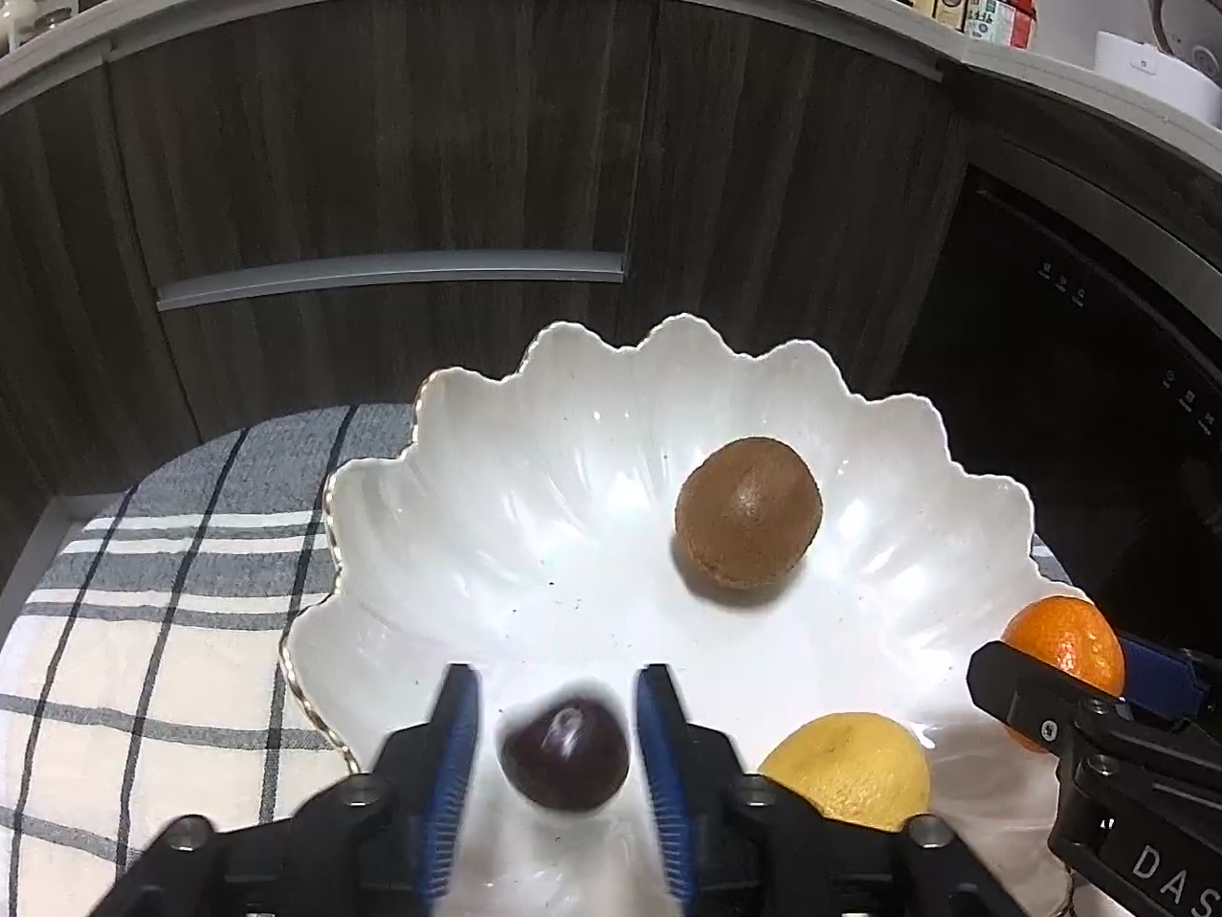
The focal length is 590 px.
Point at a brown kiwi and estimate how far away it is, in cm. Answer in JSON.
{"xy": [746, 514], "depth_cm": 21.1}
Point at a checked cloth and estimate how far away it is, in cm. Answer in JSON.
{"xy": [141, 704], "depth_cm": 19.0}
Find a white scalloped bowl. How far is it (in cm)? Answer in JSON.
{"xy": [513, 544], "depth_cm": 23.9}
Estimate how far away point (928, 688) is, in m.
0.206
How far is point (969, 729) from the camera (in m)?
0.182
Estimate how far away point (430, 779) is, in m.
0.080
